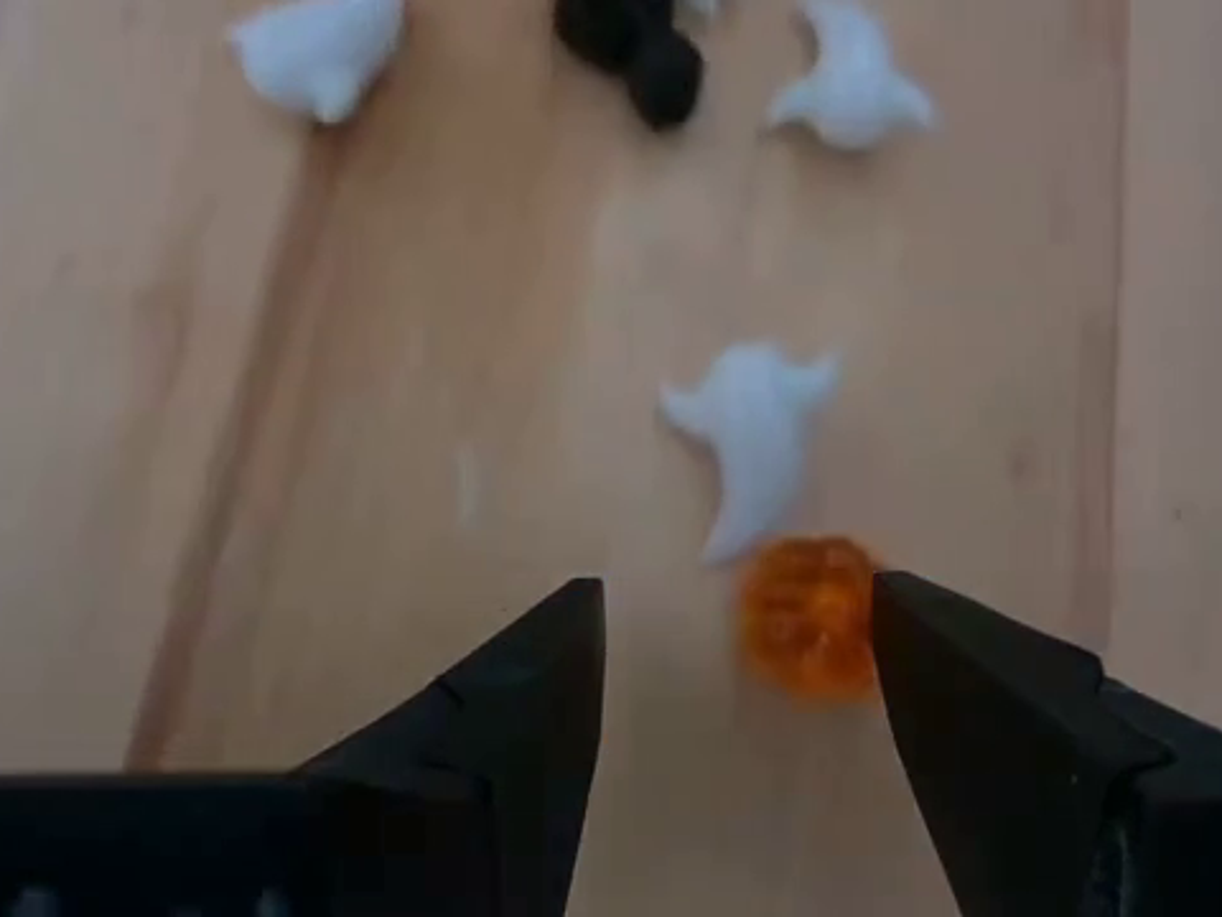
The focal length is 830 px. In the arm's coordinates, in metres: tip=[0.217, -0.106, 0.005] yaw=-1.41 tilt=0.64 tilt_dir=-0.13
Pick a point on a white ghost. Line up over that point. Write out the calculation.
White ghost: pixel (752, 439)
Spot straight below the gripper: (729, 616)
Offset right in the picture ≈ 0.003 m
Offset up in the picture ≈ 0.026 m
Picture right, in the arm's axes = (cos(yaw), sin(yaw)) = (cos(-1.41), sin(-1.41)) = (0.160, -0.987)
Picture up, in the arm's axes = (-sin(yaw), cos(yaw)) = (0.987, 0.160)
Move = offset right × picture right + offset up × picture up = 0.003 × (0.160, -0.987) + 0.026 × (0.987, 0.160) = (0.026, 0.001) m
Goal = tip + move = (0.217, -0.106) + (0.026, 0.001) = (0.243, -0.105) m
Length of the move = √(0.026² + 0.001²) = 0.026 m
Lined up before moving (within 0.02 m)? 0.026 ≥ 0.02, so no
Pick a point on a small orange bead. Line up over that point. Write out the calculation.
Small orange bead: pixel (808, 615)
Spot straight below the gripper: (729, 616)
Offset right in the picture ≈ 0.010 m
Offset up in the picture ≈ -0.001 m
Picture right, in the arm's axes = (cos(yaw), sin(yaw)) = (cos(-1.41), sin(-1.41)) = (0.160, -0.987)
Picture up, in the arm's axes = (-sin(yaw), cos(yaw)) = (0.987, 0.160)
Move = offset right × picture right + offset up × picture up = 0.010 × (0.160, -0.987) + (-0.001) × (0.987, 0.160) = (0.001, -0.010) m
Goal = tip + move = (0.217, -0.106) + (0.001, -0.010) = (0.218, -0.116) m
Length of the move = √(0.001² + (-0.010)²) = 0.010 m
Lined up before moving (within 0.02 m)? 0.010 < 0.02, so yes
